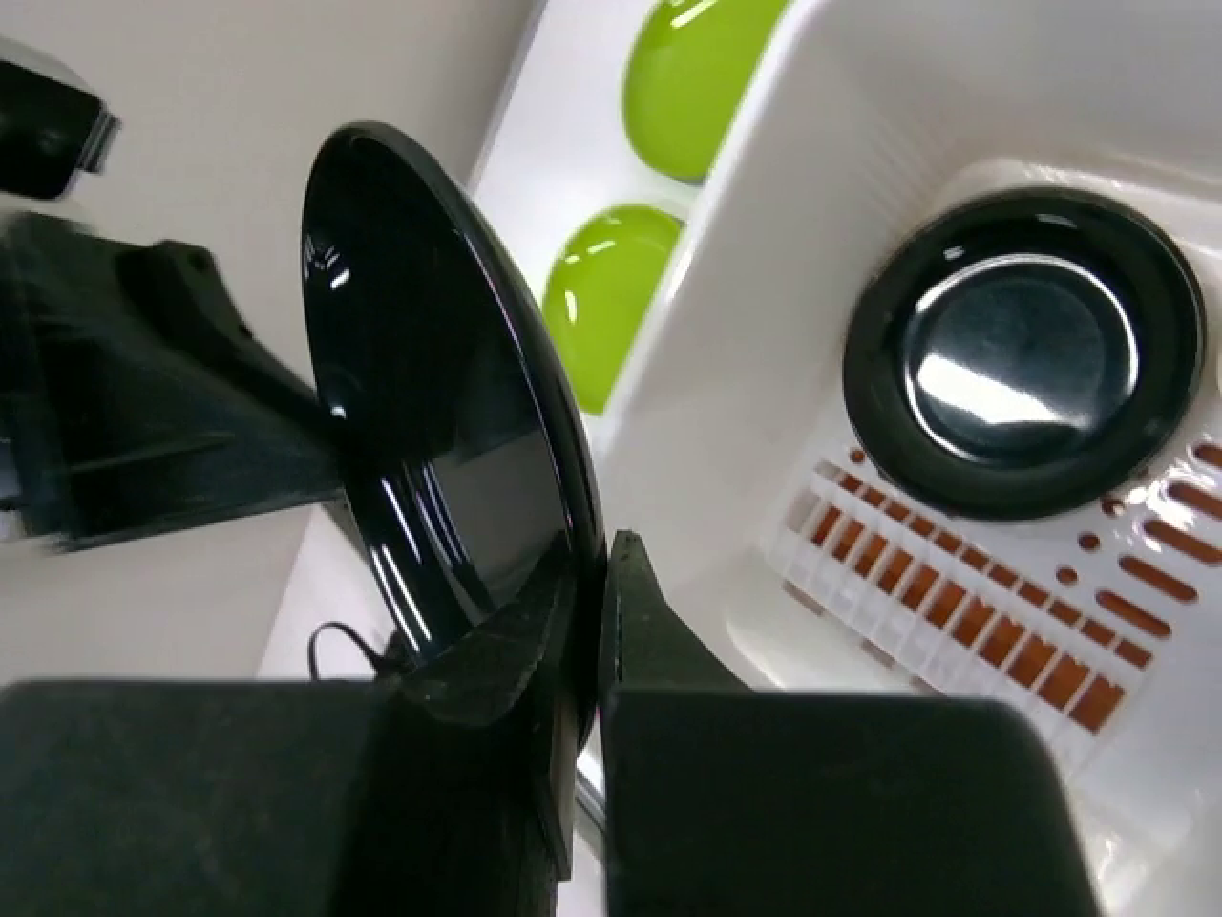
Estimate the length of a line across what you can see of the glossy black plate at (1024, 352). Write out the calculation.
Real size ≈ 14.7 cm
Opposite edges: (1024, 190), (1024, 518)
Size in the image = 518 - 190 = 328 px
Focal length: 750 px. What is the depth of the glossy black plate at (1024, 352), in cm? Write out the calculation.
Distance from the camera = focal length · real size / size in the image = 750 · 14.7 / 328 = 33.6 cm
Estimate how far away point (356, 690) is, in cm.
3.4
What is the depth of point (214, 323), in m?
0.258
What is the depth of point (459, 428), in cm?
19.3
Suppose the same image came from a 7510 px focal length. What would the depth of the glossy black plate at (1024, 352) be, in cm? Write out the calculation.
Distance from the camera = focal length · real size / size in the image = 7510 · 14.7 / 328 = 336.6 cm
